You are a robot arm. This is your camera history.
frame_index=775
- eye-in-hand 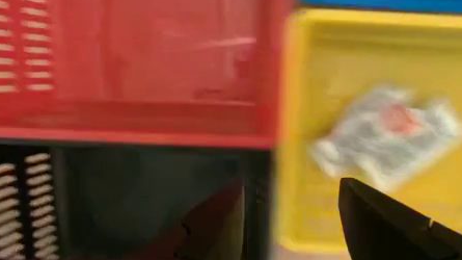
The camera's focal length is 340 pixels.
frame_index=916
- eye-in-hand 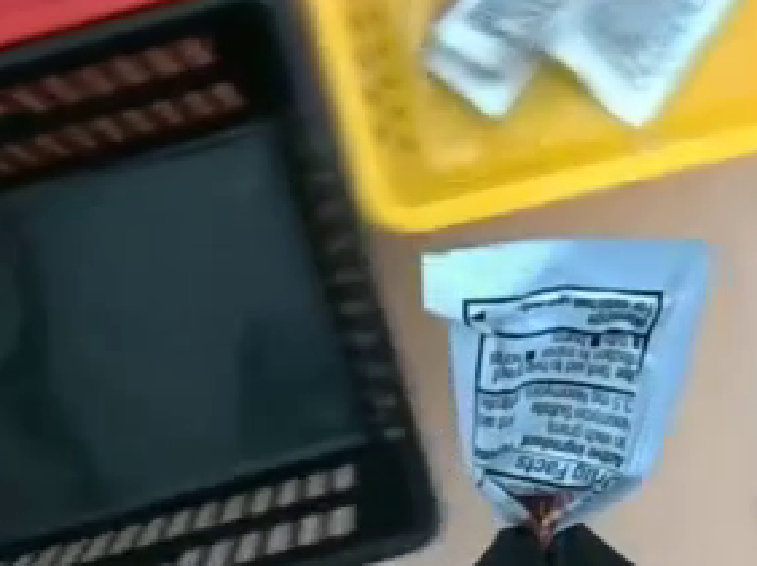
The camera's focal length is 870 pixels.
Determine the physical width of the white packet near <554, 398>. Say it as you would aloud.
Three centimetres.
